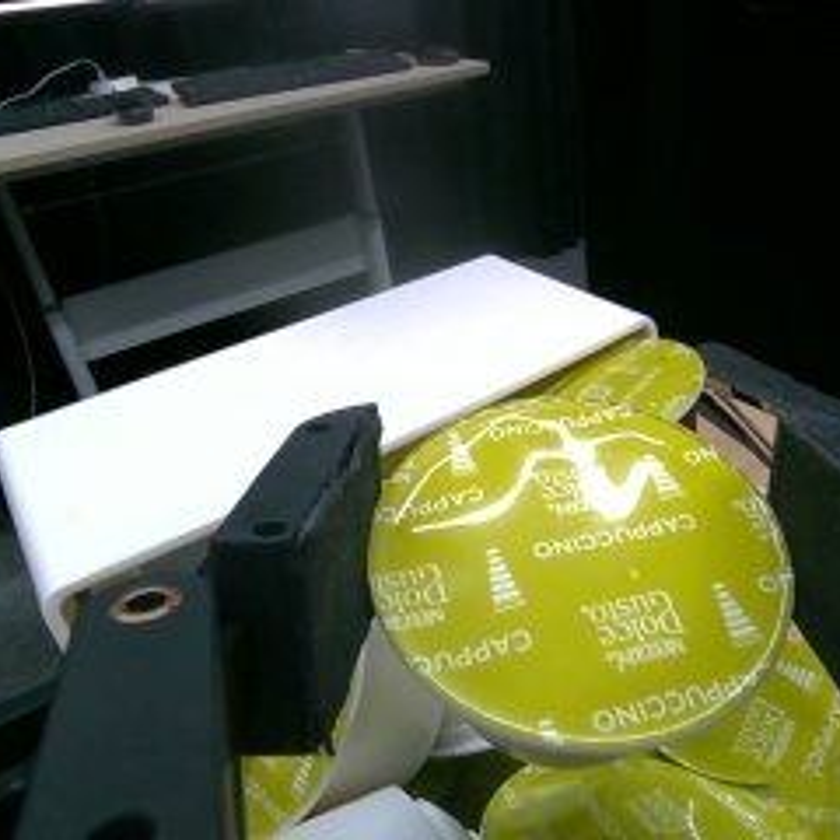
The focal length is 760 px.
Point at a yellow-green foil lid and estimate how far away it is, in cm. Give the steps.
Position in the image: (579, 568)
Opposite edges: (372, 581), (789, 581)
Size in the image = 789 - 372 = 417 px
Physical size ~ 4.7 cm
Depth = focal length * physical size / size in the image = 760 * 4.7 / 417 = 8.6 cm
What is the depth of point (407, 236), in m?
2.166
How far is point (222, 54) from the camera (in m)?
1.683
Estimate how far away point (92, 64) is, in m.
1.481
